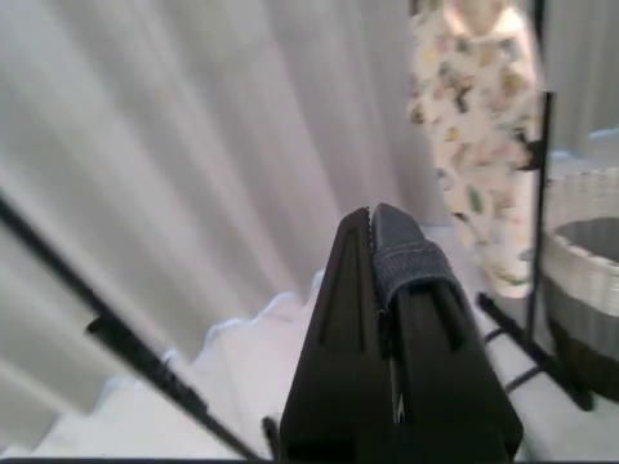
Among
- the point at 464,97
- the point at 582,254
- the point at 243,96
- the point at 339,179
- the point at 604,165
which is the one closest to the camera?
the point at 464,97

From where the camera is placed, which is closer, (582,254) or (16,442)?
(582,254)

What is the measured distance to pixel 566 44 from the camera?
1.32 metres

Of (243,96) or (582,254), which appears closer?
(582,254)

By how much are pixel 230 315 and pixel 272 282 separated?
182 millimetres

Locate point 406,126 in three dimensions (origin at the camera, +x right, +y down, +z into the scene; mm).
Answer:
(289, -313, 1238)

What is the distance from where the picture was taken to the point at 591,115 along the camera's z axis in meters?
1.50

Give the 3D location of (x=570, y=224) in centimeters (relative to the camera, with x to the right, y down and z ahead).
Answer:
(62.9, -1.7, 97.1)

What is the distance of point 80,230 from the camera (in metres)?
1.08

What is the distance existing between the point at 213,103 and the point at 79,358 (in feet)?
2.97

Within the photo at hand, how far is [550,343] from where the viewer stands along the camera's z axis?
3.428ft

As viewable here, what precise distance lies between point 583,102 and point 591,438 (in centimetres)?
116.6

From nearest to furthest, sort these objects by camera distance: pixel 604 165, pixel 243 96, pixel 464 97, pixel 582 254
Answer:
1. pixel 464 97
2. pixel 582 254
3. pixel 243 96
4. pixel 604 165

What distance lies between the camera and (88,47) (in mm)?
884

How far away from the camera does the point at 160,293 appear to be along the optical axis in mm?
1274

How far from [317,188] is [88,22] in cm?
67.9

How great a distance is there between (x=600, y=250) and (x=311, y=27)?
904 millimetres

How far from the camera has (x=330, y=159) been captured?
4.013 feet

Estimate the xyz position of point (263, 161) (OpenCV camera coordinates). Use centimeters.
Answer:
(-12.7, -19.3, 117.1)

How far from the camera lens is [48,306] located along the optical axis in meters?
1.18

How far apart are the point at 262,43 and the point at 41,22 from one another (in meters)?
0.43

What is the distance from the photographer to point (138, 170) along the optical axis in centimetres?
106.5

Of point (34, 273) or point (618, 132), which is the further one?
point (618, 132)
